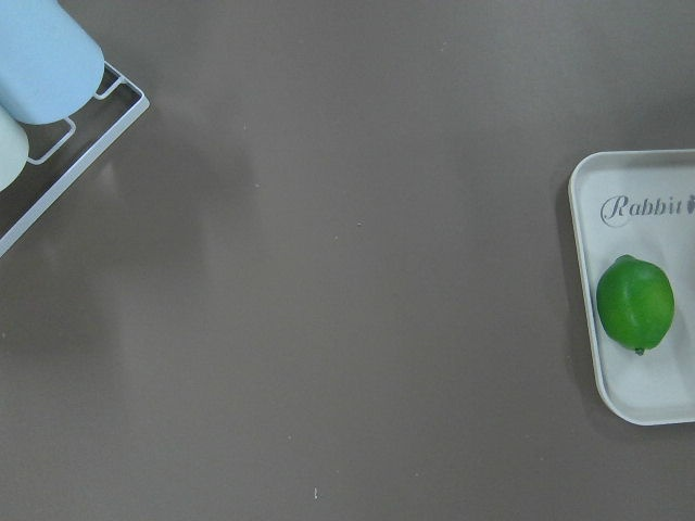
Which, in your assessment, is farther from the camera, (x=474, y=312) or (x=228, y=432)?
(x=474, y=312)

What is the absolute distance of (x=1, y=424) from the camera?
0.365 m

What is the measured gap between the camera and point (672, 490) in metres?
0.382

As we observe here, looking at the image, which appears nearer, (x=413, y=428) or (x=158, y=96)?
(x=413, y=428)

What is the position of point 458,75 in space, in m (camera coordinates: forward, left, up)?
(0.444, -0.097, 0.165)

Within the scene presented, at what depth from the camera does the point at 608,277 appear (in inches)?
15.02

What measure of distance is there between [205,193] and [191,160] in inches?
1.24

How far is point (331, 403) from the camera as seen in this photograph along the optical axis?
381mm

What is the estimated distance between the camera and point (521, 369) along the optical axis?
394 mm

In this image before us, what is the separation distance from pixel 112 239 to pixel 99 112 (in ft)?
0.356

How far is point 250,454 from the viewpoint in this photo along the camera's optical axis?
0.370 meters

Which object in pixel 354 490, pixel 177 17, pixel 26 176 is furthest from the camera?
pixel 177 17

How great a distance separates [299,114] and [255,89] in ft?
0.142

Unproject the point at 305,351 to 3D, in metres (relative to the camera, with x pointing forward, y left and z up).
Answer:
(0.388, 0.033, -0.067)

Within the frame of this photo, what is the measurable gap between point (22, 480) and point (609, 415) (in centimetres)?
43.8

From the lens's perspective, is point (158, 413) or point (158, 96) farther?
point (158, 96)

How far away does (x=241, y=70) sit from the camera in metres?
0.433

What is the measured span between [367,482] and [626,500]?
19.6cm

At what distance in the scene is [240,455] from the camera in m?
0.370

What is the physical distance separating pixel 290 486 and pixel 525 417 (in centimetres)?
18.4

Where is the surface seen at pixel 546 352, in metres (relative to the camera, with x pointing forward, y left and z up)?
(0.398, -0.157, -0.070)

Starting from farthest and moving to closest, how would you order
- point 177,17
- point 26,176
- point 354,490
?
point 177,17, point 26,176, point 354,490

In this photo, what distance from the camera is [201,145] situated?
417 millimetres
